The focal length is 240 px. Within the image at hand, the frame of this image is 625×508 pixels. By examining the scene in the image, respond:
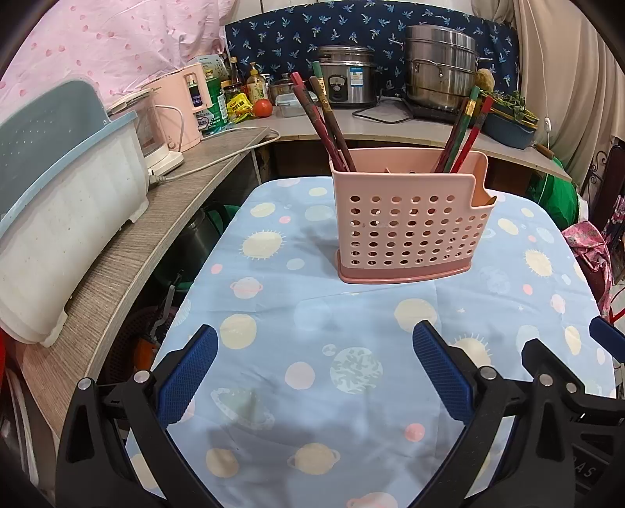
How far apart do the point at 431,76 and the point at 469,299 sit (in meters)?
0.74

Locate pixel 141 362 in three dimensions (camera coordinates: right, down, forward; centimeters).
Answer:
(-32.1, 20.3, 32.9)

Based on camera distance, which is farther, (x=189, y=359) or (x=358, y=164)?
(x=358, y=164)

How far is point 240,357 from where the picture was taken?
0.24 metres

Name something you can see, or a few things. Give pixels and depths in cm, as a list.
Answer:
- pink basket (410, 231): 23.1 cm
- rice cooker (346, 74): 68.0 cm
- side counter (156, 234): 30.3 cm
- table (273, 390): 20.9 cm
- steel steamer pot (441, 66): 51.5 cm

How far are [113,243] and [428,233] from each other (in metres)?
0.47

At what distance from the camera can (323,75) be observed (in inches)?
27.87

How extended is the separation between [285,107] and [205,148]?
1.138 feet

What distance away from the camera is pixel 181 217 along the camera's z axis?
327mm

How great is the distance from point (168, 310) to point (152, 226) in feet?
0.82

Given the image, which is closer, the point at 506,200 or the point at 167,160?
the point at 506,200

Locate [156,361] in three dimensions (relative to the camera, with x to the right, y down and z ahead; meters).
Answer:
(-0.200, 0.137, 0.235)

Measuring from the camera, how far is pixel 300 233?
1.208ft

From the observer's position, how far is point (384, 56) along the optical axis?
0.80m

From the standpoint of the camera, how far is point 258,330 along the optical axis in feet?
0.85

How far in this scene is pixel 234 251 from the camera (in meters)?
0.35

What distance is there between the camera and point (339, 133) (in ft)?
0.69

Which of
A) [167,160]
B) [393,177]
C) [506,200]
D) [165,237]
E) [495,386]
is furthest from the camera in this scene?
[167,160]
